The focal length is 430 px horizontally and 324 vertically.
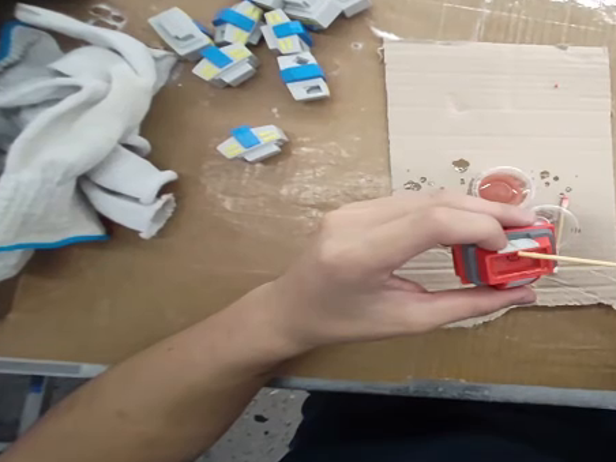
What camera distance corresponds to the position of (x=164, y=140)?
0.332 m

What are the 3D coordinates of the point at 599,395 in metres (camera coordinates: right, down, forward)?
(0.194, 0.158, 0.261)

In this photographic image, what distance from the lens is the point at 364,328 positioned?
7.67 inches

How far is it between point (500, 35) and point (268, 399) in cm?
114.4

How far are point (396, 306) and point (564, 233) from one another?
0.146 metres

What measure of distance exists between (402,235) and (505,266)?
5.6 centimetres

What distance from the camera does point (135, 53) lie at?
298mm

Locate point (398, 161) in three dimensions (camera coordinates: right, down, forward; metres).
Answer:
(0.056, -0.060, 0.284)

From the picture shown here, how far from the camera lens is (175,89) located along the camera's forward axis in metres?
0.325

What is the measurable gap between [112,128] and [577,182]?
0.274 m

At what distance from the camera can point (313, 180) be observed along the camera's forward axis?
1.004 feet

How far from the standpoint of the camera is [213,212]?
32.7cm

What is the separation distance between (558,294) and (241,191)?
0.755 feet

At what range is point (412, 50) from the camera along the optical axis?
0.273 meters

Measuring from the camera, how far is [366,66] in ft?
0.943

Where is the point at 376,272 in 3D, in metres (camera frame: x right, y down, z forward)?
(0.024, 0.021, 0.165)

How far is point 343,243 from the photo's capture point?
0.550 feet
